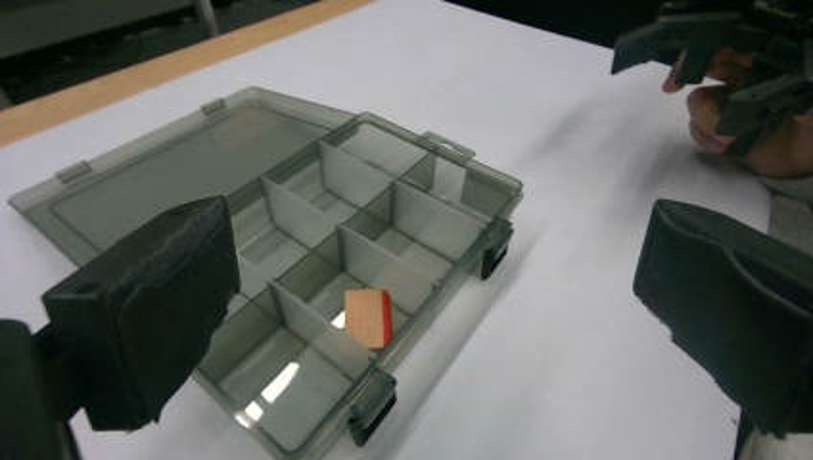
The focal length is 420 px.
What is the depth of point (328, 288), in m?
0.246
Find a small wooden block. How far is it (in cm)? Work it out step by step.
Pixel: (369, 305)
Opposite edges: (346, 320), (390, 320)
Size in the image = 390 − 346 = 44 px
Actual size ≈ 2.3 cm
Distance from the camera = focal length × actual size / size in the image = 420 × 2.3 / 44 = 22.0 cm
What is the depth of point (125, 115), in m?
0.364
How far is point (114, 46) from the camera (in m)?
1.639
